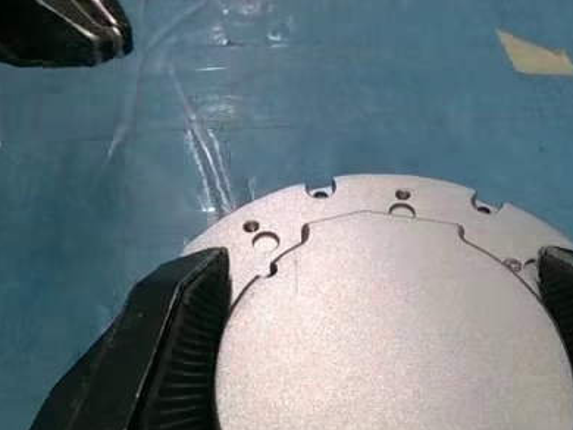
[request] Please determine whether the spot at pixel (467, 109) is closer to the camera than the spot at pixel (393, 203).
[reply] No
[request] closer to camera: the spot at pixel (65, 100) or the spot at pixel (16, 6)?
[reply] spot at pixel (16, 6)
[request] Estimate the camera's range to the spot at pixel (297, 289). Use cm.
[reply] 9.3
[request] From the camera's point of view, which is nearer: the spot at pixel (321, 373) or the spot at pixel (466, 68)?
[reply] spot at pixel (321, 373)
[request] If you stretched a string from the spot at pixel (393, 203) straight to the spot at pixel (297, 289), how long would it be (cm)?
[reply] 3.0
